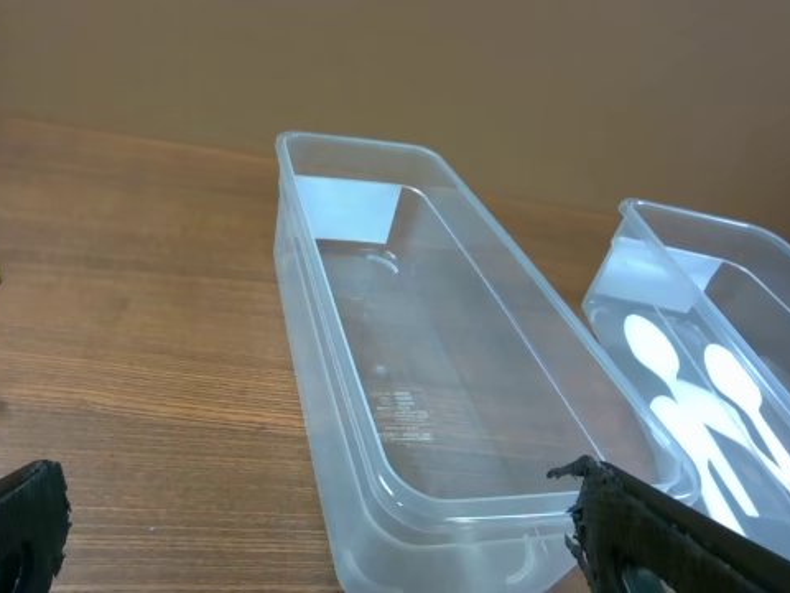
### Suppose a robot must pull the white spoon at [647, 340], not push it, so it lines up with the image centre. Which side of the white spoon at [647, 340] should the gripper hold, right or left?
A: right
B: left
B

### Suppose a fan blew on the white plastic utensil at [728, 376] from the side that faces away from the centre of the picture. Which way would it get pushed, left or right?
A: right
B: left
B

